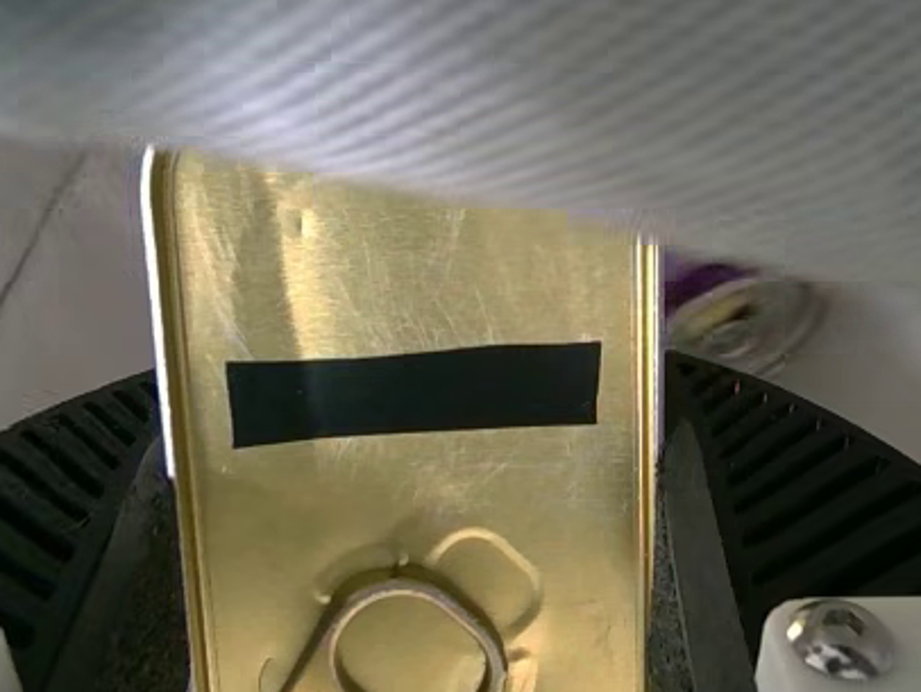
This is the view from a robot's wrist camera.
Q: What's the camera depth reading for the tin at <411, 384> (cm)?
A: 9.9 cm.
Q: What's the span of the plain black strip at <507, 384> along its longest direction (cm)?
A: 4.1 cm.
